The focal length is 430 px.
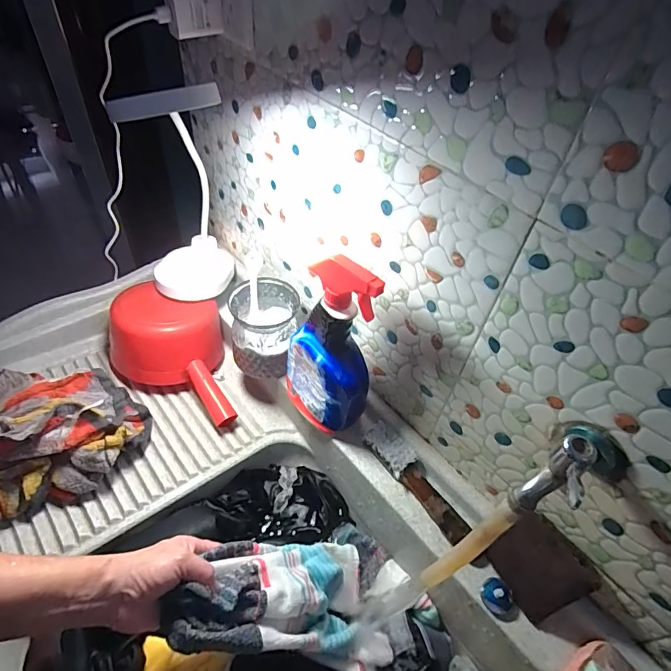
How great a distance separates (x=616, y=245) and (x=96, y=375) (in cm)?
64.9

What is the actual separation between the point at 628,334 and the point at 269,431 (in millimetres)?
523

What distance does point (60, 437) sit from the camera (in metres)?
0.54

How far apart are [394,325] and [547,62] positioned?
314 millimetres

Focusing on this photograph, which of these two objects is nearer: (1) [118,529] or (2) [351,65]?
(2) [351,65]

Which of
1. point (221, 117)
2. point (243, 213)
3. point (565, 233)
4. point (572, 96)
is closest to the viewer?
point (572, 96)

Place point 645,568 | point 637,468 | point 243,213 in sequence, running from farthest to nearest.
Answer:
point 243,213 → point 645,568 → point 637,468

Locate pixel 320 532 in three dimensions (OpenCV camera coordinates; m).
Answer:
(-0.022, 0.294, 0.648)

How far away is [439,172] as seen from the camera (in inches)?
15.18

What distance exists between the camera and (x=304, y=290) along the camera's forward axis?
683mm

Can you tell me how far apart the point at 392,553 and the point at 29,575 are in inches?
17.32

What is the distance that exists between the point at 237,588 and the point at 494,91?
50.5 cm

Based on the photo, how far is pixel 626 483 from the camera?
0.38 m

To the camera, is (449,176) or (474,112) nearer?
(474,112)

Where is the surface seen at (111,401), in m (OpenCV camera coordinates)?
(-0.320, 0.095, 0.623)

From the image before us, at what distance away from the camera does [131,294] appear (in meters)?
0.72

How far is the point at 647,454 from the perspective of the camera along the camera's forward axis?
0.35m

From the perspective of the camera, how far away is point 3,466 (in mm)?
522

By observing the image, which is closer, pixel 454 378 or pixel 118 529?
pixel 454 378

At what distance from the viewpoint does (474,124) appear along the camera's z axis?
336mm

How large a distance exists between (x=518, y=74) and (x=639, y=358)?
0.727 feet

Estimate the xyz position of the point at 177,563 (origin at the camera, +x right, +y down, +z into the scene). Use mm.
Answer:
(-152, 220, 418)

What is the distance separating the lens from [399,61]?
36.9 centimetres
